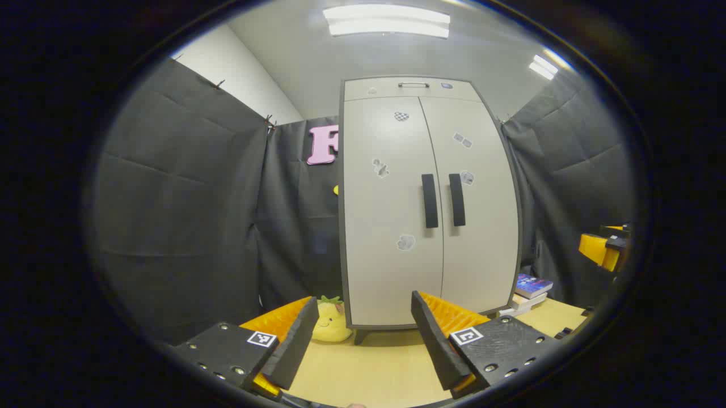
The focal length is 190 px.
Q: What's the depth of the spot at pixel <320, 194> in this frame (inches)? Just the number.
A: 42.3
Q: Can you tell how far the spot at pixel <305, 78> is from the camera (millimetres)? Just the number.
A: 1761
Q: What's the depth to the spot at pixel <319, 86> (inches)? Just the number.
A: 78.2
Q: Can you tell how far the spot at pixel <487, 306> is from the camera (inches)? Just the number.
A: 14.8
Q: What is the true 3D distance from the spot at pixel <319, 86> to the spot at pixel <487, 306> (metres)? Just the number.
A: 2.955
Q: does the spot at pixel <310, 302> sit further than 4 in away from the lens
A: yes
